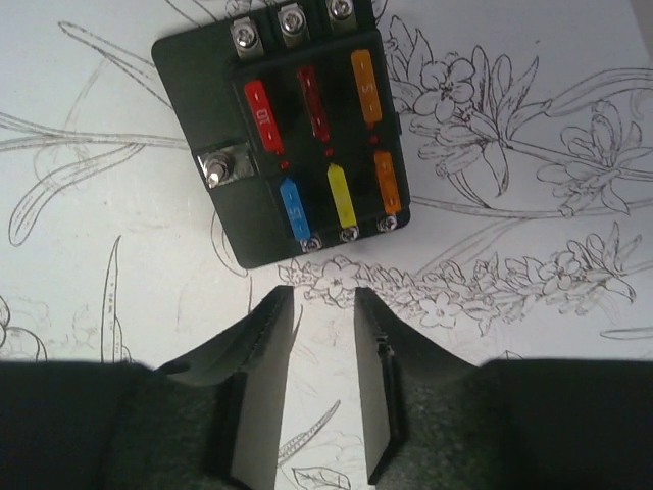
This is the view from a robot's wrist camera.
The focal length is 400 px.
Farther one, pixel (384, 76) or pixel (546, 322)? Pixel (546, 322) is deeper.
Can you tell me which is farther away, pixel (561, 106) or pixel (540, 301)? Pixel (540, 301) is further away.
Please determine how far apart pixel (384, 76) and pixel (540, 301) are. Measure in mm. Looks like 134 millimetres.
